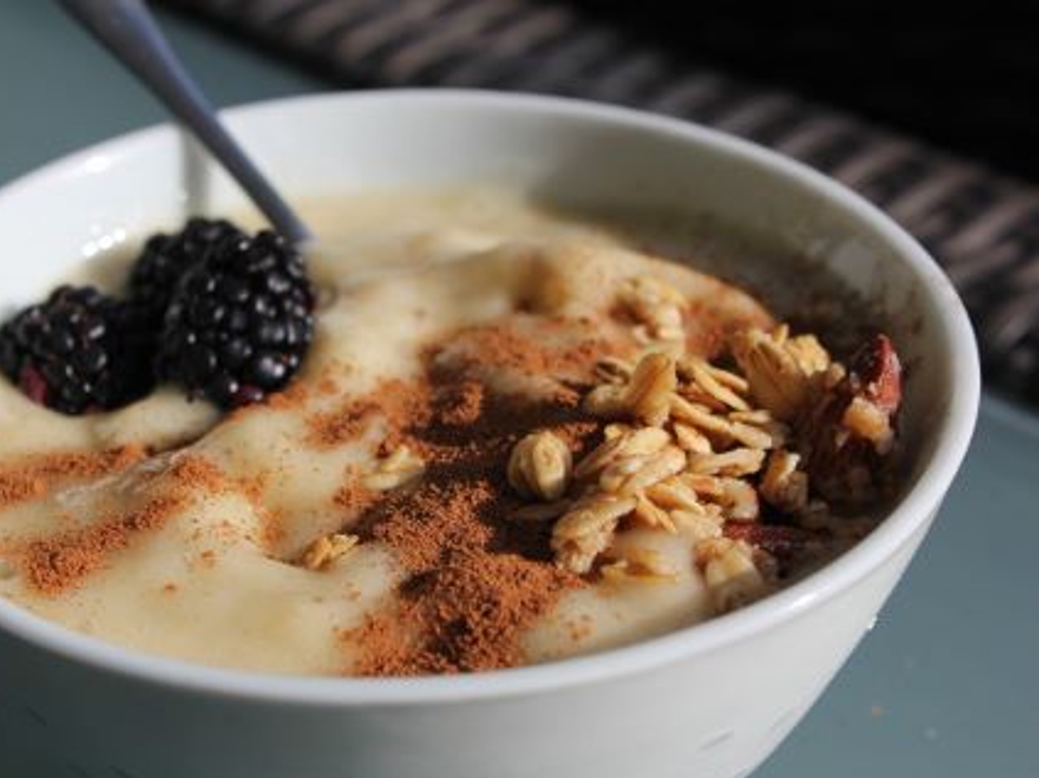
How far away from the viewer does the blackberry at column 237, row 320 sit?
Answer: Roughly 34.9 centimetres
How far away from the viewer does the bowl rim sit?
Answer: Roughly 27.4 centimetres
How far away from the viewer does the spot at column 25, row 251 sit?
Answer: Roughly 38.2 centimetres
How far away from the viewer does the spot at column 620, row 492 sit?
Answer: Roughly 30.7 centimetres
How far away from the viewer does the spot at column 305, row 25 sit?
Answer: Roughly 50.7 centimetres
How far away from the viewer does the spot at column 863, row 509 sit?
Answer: Roughly 32.0 centimetres
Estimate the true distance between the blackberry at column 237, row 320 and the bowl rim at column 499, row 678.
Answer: Roughly 9.1 centimetres
